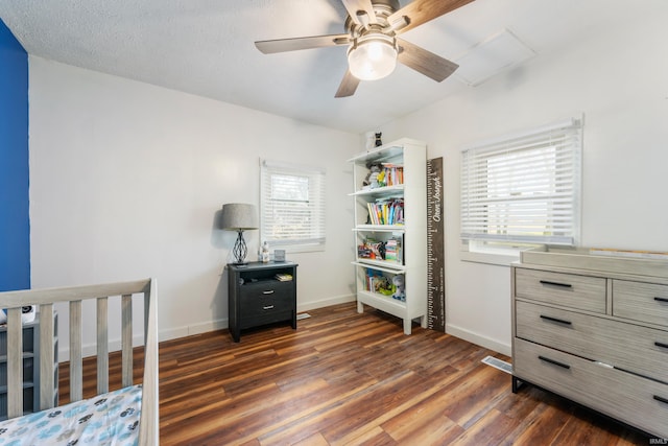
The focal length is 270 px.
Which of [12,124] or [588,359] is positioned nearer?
[588,359]

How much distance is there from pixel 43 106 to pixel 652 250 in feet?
15.0

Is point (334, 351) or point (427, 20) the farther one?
point (334, 351)

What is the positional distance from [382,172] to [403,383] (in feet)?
7.28

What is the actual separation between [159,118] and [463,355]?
3635mm

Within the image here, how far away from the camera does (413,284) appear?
2.83 m

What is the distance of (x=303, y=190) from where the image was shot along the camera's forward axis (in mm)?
3537

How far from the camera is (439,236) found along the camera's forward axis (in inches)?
112

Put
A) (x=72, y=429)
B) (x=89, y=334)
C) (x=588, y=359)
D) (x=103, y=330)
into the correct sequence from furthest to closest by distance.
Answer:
(x=89, y=334) > (x=588, y=359) > (x=103, y=330) > (x=72, y=429)

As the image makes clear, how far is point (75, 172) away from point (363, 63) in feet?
8.46

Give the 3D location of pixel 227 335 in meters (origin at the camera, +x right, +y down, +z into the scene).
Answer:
(-1.12, 1.18, 2.77)

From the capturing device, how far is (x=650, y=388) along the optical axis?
134 cm

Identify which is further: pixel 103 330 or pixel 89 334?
pixel 89 334

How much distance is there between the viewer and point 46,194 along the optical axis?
2191mm

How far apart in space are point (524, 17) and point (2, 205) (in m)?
3.64

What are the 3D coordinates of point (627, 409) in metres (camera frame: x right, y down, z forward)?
(1.55, 0.99, 1.40)

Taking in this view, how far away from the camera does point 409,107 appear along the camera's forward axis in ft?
10.0

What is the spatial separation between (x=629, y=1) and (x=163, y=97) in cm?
364

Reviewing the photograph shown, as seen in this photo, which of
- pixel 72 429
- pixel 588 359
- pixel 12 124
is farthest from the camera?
pixel 12 124

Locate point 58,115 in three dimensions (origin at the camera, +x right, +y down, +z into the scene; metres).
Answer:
(-2.33, -0.91, 2.24)

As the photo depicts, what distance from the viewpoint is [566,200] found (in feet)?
6.59

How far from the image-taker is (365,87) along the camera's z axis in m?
2.62

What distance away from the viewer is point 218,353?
240cm
